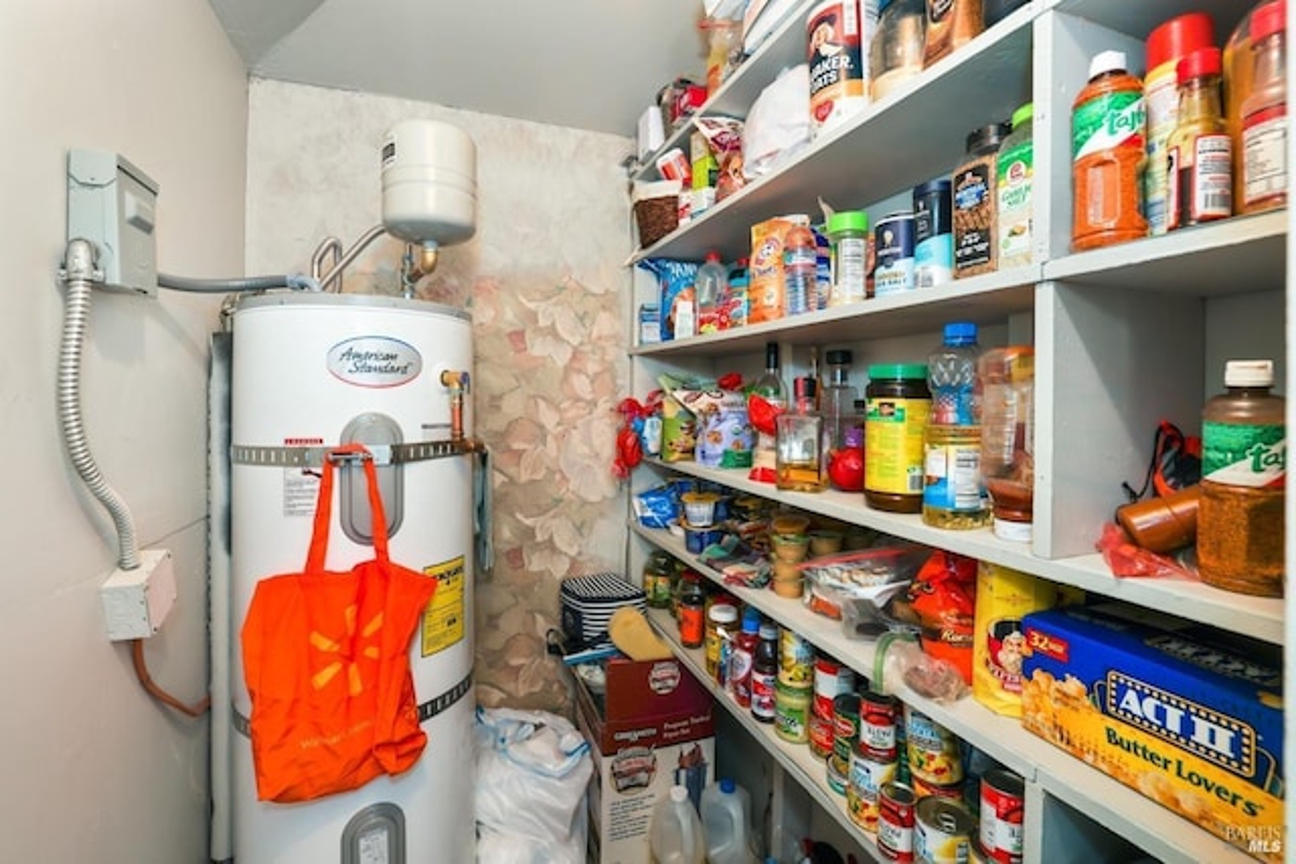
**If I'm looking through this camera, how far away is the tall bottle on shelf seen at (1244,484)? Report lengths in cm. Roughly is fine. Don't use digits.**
Sixty-four centimetres

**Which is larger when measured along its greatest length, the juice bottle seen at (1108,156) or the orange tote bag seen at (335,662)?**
The orange tote bag

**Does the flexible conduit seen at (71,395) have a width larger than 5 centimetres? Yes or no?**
No

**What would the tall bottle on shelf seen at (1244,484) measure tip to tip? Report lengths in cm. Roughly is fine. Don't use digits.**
Twenty-two centimetres

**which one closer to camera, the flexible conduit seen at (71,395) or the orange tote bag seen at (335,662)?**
The flexible conduit

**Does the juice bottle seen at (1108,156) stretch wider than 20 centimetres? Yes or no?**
No

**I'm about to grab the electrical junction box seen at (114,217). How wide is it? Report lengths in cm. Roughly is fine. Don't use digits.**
Fourteen centimetres

